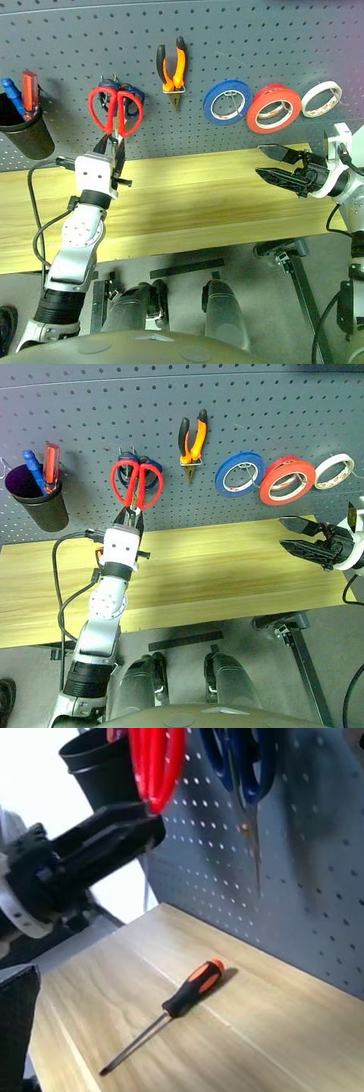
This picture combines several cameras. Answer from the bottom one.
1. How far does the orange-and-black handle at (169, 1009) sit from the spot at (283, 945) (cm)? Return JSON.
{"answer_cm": 14.1}
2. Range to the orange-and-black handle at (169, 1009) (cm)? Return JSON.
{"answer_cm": 54.1}
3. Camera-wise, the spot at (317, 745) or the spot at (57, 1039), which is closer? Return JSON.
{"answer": "spot at (317, 745)"}
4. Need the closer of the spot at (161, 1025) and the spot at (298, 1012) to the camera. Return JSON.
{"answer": "spot at (298, 1012)"}
